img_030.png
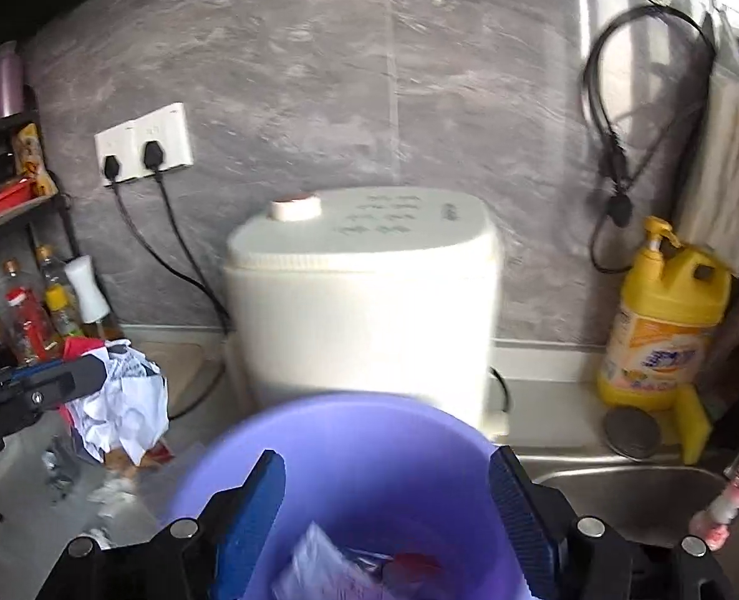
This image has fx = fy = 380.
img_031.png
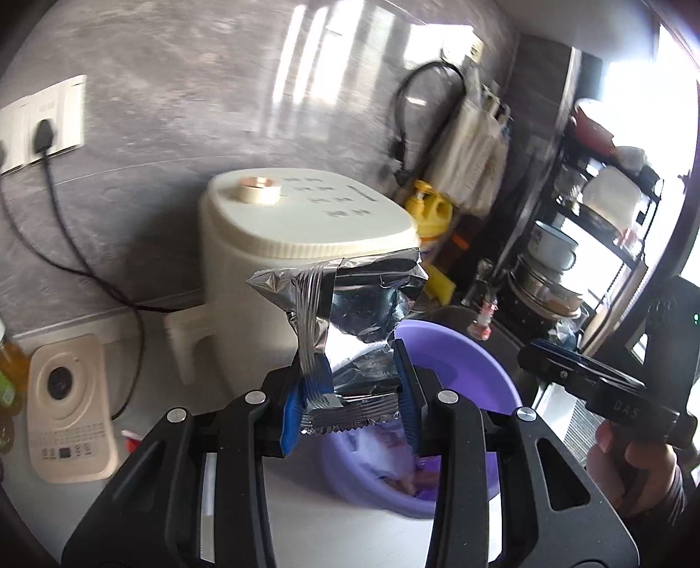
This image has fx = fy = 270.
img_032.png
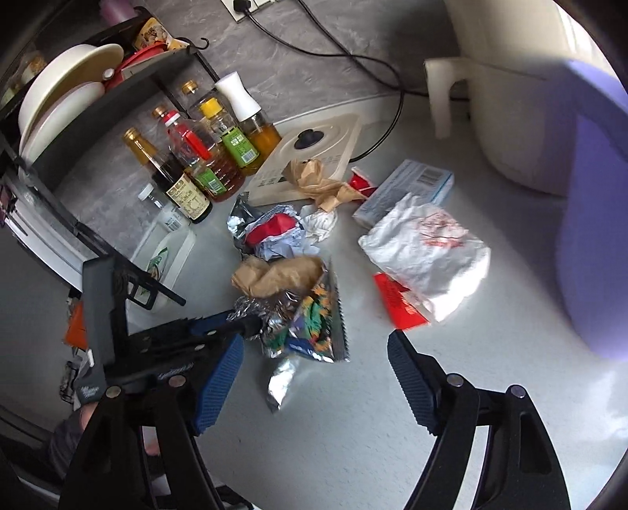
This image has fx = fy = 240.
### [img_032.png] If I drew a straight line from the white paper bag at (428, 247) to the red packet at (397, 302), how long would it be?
6 centimeters

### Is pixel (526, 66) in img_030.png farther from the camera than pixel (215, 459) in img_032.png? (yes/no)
yes

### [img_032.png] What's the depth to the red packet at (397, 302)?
16 centimeters

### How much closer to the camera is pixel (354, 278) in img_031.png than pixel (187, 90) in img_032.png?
25 centimeters

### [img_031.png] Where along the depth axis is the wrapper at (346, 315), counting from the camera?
10 centimeters

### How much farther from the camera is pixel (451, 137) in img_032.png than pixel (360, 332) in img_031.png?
17 centimeters

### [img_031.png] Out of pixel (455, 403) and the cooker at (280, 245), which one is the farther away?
the cooker at (280, 245)

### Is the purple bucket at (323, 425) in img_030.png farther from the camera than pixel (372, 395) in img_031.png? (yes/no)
yes

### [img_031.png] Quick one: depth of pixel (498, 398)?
23 centimeters

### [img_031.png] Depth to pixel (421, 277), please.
10 centimeters

